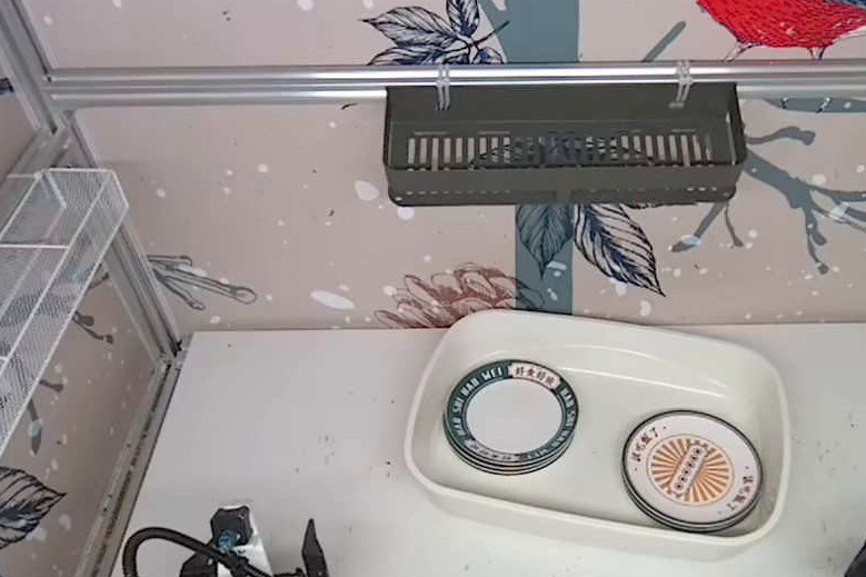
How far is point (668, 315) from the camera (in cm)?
125.6
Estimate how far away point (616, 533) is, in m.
0.92
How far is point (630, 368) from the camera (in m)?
1.17
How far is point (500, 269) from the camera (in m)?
1.20
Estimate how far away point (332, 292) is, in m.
1.22
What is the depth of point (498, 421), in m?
1.10
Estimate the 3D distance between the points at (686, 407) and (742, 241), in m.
0.26
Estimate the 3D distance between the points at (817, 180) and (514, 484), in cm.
57.5
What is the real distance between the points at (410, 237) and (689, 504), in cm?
53.0
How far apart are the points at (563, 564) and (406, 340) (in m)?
0.46
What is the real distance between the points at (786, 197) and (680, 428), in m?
0.35
